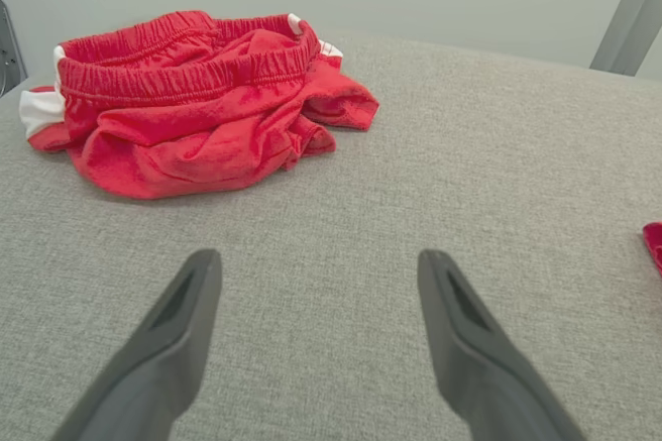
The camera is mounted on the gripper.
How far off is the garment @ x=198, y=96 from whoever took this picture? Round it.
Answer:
Its depth is about 0.26 meters.
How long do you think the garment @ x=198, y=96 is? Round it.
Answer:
Approximately 0.20 meters.
